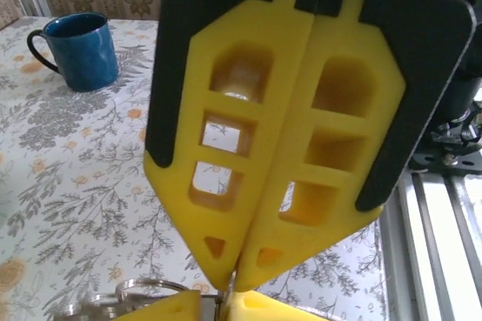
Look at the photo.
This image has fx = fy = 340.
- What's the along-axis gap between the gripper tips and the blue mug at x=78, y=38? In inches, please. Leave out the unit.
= 16.0
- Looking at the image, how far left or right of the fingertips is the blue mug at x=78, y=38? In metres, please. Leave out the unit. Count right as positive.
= -0.170
